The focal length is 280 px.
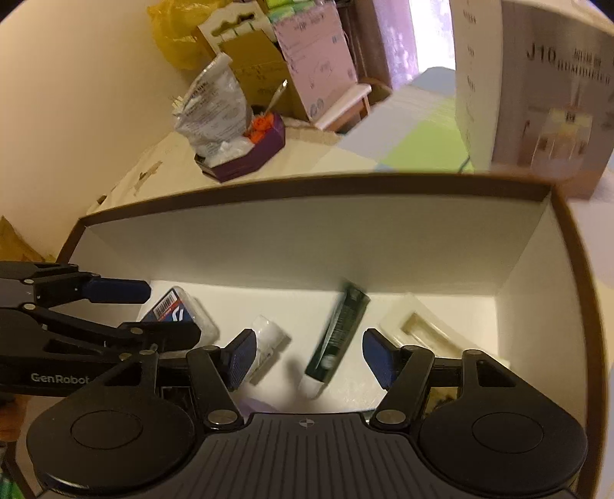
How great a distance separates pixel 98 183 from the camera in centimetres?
110.1

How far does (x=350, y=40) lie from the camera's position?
3.839 feet

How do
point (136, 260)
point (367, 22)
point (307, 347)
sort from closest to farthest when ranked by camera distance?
point (307, 347), point (136, 260), point (367, 22)

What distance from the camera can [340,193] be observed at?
125 mm

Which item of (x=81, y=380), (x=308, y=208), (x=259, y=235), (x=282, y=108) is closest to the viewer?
(x=81, y=380)

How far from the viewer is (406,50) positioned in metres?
1.02

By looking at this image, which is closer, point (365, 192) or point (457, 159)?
point (365, 192)

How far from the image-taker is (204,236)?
18.2 centimetres

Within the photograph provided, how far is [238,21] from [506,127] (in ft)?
4.10

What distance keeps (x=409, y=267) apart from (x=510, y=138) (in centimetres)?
13.2

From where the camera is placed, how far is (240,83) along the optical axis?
2.861 ft

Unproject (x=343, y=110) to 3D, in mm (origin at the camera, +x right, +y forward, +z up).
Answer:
(144, 961, 580)

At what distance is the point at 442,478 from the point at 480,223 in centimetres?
11.5

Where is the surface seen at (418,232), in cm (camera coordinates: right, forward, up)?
(5.7, 13.6, 1.6)

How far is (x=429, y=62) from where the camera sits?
3.299ft

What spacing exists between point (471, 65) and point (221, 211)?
9.07 inches

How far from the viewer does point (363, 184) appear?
0.388 ft

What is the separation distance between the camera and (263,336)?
0.657 ft

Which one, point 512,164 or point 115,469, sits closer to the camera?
point 115,469

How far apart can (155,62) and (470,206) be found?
1460 mm

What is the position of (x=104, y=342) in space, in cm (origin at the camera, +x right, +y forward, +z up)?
(-9.1, 10.3, -3.5)

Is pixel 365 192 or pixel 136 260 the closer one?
pixel 365 192

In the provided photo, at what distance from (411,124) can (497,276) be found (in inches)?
8.85
